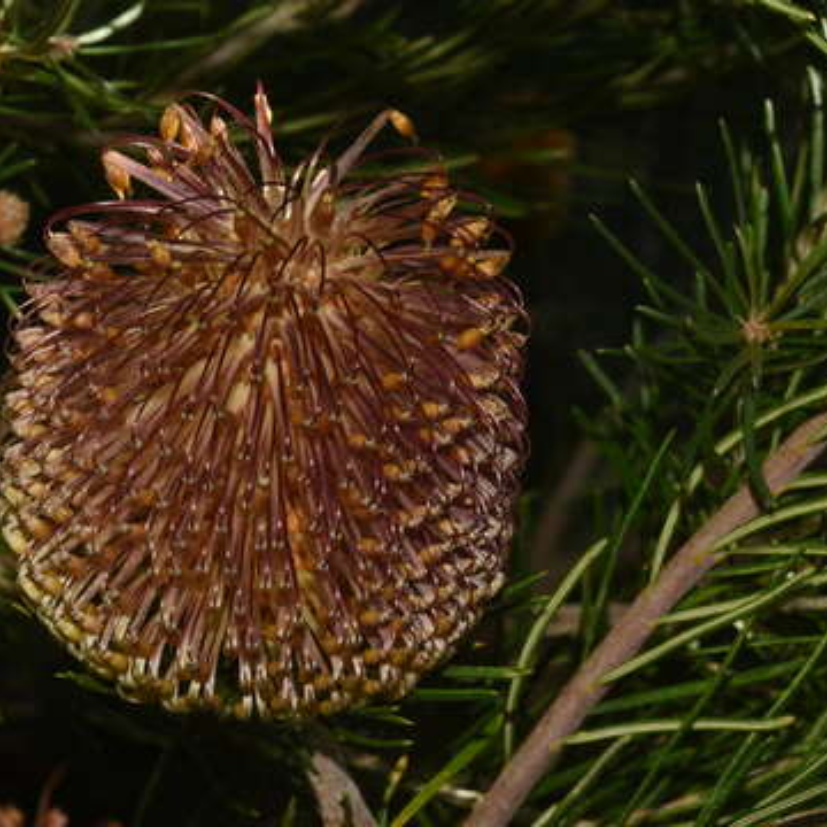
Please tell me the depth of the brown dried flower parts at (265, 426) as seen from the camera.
Relative to the camera, the brown dried flower parts at (265, 426) sits at a depth of 0.302 meters.
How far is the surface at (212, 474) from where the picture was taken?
Seen from the camera, the surface at (212, 474) lies at a depth of 0.301 meters.
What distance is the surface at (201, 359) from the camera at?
The surface at (201, 359) appears at a camera distance of 0.305 meters.
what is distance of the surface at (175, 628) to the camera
Measured from the camera, the surface at (175, 628) is 0.305 meters away.
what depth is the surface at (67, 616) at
The surface at (67, 616) appears at a camera distance of 0.307 meters.
